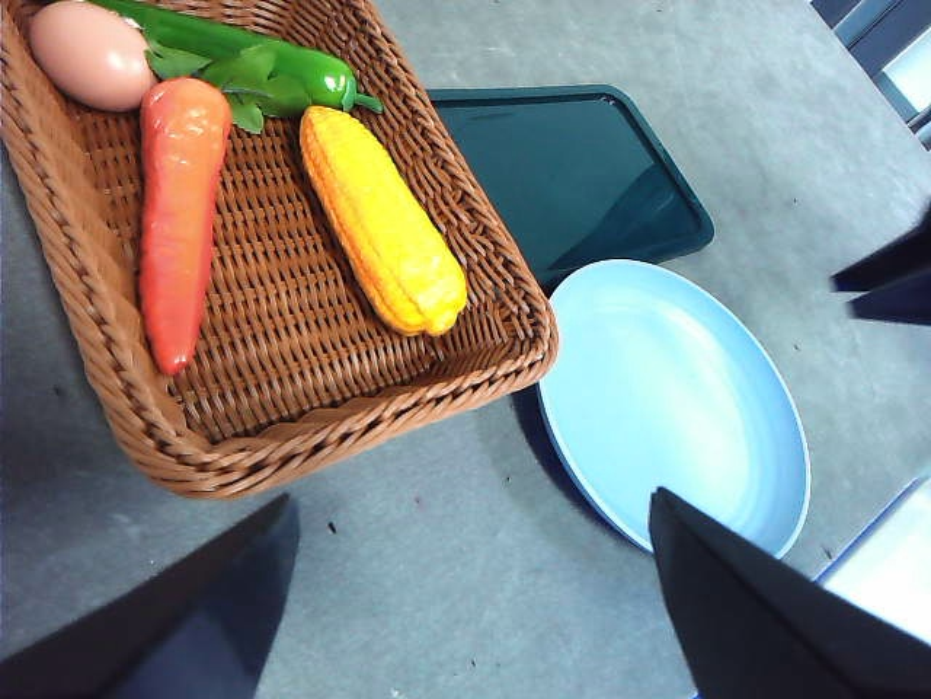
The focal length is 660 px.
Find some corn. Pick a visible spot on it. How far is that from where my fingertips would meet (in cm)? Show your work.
Where the fingertips would meet: at (481, 509), depth ≈ 12.3 cm
Corn: at (405, 268), depth ≈ 30.7 cm
Ahead = object depth - fingertip depth = 30.7 - 12.3 = 18.4 cm
Right of the fingertips ≈ -3.4 cm
Down from the fingertips ≈ -6.8 cm
Straight-line distance = sqrt(ahead^2 + right^2 + down^2) = sqrt(18.4^2 + (-3.4)^2 + (-6.8)^2) = 19.9 cm
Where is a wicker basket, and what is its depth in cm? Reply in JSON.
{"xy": [298, 379], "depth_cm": 30.4}
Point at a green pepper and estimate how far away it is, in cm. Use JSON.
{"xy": [328, 80], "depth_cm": 35.1}
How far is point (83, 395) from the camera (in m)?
0.272
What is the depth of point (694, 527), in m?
0.102
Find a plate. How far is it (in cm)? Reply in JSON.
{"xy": [661, 392], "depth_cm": 42.7}
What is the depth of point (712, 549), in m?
0.095
